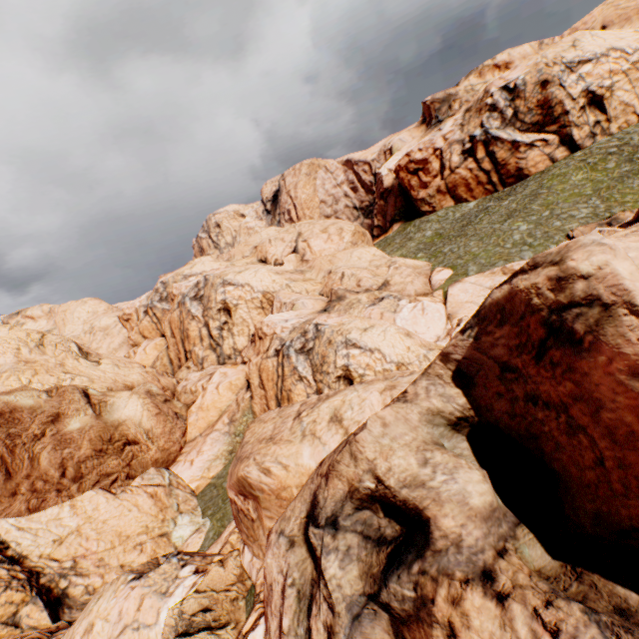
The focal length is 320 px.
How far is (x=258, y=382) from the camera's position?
2803 cm

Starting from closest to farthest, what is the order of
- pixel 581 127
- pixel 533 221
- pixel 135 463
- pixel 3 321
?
pixel 135 463 → pixel 533 221 → pixel 581 127 → pixel 3 321

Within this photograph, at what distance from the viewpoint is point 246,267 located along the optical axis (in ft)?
154

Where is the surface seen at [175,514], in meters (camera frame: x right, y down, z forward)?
(-9.97, 13.49, 22.08)

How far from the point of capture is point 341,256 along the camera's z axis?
49.2 m

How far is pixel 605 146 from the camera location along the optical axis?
38.1 metres

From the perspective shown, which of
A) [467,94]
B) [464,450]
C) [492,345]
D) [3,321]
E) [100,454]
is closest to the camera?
[492,345]

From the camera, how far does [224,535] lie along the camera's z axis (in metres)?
18.8

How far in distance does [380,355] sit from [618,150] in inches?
1538

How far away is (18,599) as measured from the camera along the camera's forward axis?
14.6 meters

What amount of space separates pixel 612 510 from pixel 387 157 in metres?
80.9

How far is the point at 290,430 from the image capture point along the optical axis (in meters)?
7.07

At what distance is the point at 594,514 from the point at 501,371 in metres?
1.47

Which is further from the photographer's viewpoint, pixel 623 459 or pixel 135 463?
pixel 135 463

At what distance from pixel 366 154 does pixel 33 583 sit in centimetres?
8802

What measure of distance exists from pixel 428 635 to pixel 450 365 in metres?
2.68

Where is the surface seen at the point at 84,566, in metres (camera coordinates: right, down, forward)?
(-12.84, 13.50, 17.45)

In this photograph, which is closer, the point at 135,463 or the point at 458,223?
the point at 135,463

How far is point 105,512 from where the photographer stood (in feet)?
66.4

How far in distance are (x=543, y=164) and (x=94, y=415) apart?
2286 inches

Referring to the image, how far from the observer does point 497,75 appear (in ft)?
200

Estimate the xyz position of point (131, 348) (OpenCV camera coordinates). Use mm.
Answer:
(-35491, 5554, 60250)

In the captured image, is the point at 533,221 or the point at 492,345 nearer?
the point at 492,345
